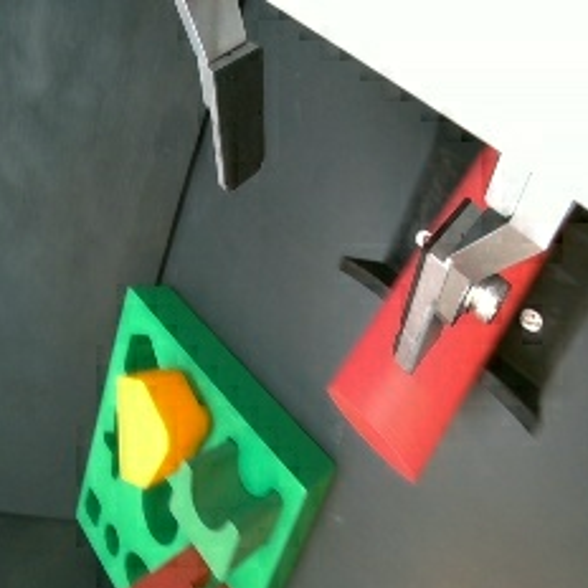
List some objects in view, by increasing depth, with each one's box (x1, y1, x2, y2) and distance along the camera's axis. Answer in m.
1. red block: [329, 150, 545, 482], 0.179 m
2. yellow block: [117, 370, 210, 489], 0.291 m

